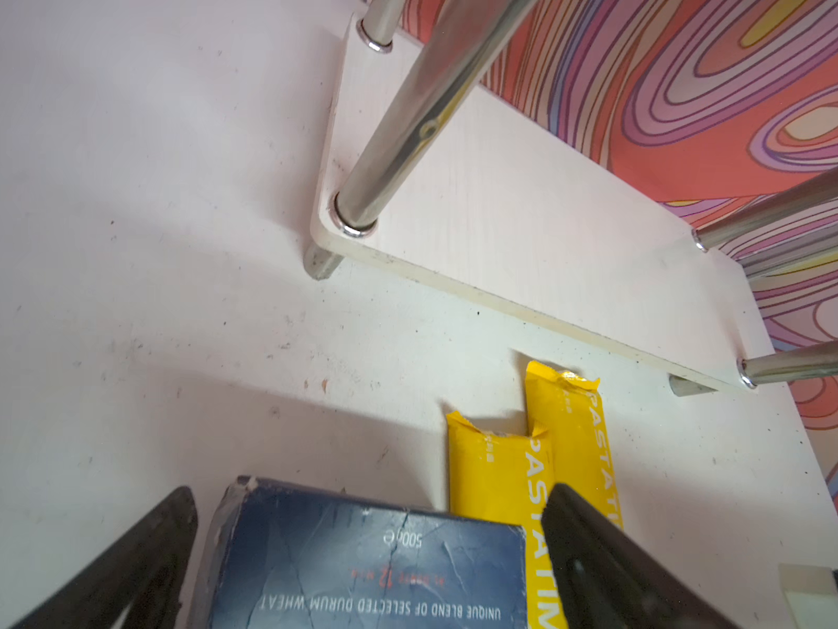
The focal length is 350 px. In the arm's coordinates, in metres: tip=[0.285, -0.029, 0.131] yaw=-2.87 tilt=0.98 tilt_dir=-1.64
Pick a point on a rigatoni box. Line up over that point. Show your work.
Rigatoni box: at (352, 572)
Going straight down, the gripper lands at: (305, 503)
Offset right in the picture ≈ 0.021 m
Offset up in the picture ≈ -0.024 m
Picture right, in the arm's axes = (cos(yaw), sin(yaw)) = (cos(-2.87), sin(-2.87)) = (-0.963, -0.268)
Picture up, in the arm's axes = (-sin(yaw), cos(yaw)) = (0.268, -0.963)
Move = offset right × picture right + offset up × picture up = 0.021 × (-0.963, -0.268) + (-0.024) × (0.268, -0.963) = (-0.027, 0.017) m
New position = tip + move = (0.285, -0.029) + (-0.027, 0.017) = (0.258, -0.012) m
Length of the move = √((-0.027)² + 0.017²) = 0.032 m
Lined up before moving (within 0.02 m)? 0.032 ≥ 0.02, so no
